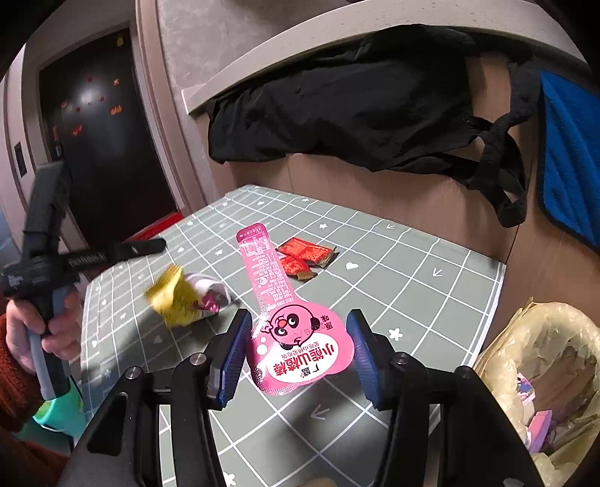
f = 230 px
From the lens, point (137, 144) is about 60.7 inches away.
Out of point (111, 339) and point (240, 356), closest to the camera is point (240, 356).
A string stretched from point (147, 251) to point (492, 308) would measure 14.1 inches.
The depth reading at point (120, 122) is 52.9 inches.
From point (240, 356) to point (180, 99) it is 35.9 inches.
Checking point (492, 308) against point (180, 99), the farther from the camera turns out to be point (180, 99).
